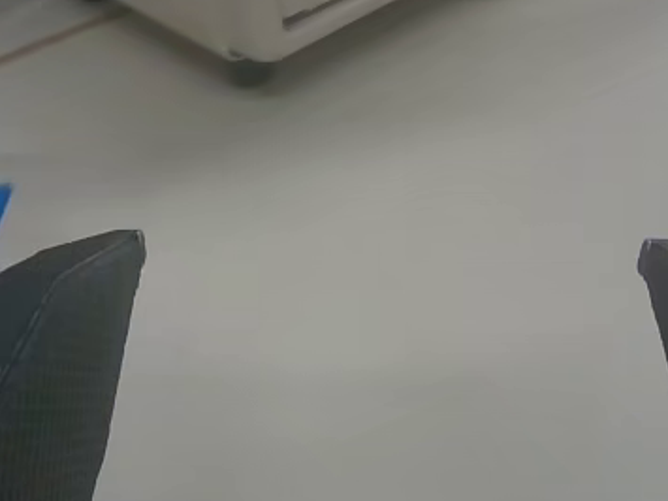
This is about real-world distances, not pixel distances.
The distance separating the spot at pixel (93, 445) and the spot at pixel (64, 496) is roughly 0.009 m.
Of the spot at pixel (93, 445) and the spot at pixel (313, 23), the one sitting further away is the spot at pixel (313, 23).
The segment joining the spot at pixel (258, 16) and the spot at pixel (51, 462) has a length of 0.193 m.
